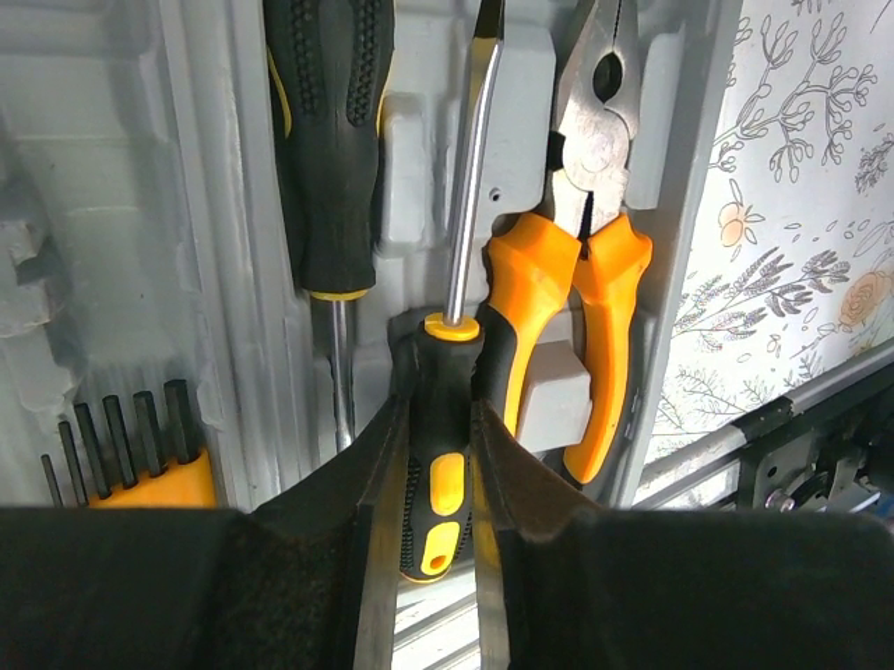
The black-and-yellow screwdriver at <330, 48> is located 90 mm from the end effector's fingertips.
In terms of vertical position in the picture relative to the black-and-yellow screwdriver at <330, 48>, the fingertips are further down.
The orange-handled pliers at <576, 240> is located 58 mm from the end effector's fingertips.
